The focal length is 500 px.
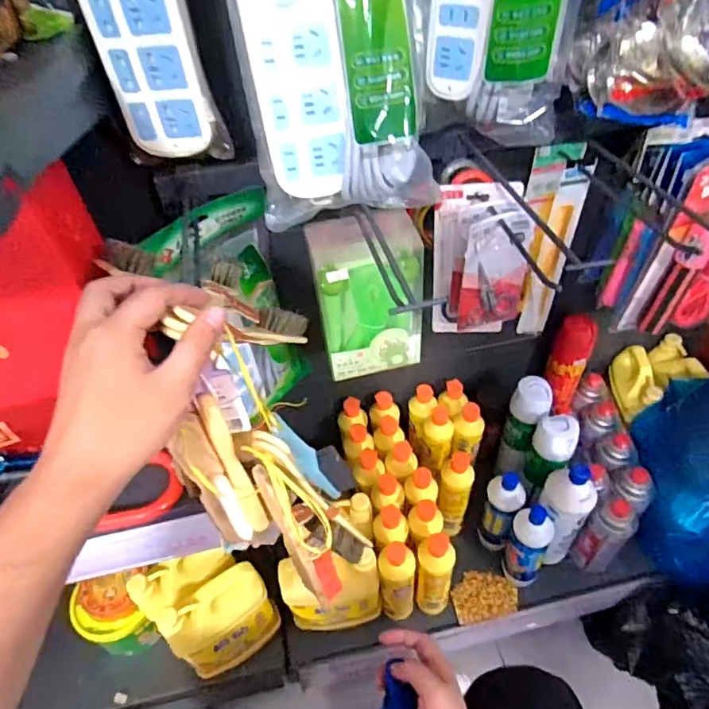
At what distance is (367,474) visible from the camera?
802mm

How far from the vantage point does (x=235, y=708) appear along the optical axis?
845 mm

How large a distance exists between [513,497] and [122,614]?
64.0cm

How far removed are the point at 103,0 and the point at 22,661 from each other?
441 mm

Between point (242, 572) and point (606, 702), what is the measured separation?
2.402 feet

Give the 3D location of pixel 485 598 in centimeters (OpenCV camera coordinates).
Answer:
(22.3, 41.8, 86.3)

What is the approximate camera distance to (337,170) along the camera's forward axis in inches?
17.55

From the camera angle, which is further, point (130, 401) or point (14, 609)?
point (130, 401)

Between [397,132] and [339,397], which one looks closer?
[397,132]

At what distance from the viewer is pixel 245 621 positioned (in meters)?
0.74

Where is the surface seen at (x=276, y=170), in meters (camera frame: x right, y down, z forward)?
(-0.069, -0.161, 0.443)

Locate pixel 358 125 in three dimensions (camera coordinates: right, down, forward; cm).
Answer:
(0.4, -19.1, 42.0)

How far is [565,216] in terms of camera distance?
60.3cm

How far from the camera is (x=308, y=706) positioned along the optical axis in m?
0.83

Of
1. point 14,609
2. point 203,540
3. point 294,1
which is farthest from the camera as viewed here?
point 203,540

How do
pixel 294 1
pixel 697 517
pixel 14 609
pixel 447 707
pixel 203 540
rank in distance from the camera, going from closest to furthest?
1. pixel 14 609
2. pixel 294 1
3. pixel 447 707
4. pixel 203 540
5. pixel 697 517

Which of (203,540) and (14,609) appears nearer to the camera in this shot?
(14,609)

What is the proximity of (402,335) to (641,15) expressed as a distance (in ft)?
1.18

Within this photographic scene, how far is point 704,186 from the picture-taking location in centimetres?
53.7

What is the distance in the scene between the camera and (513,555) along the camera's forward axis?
0.84m

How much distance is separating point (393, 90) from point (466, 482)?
1.931 feet

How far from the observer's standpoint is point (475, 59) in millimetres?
444

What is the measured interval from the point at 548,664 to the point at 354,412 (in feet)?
2.02
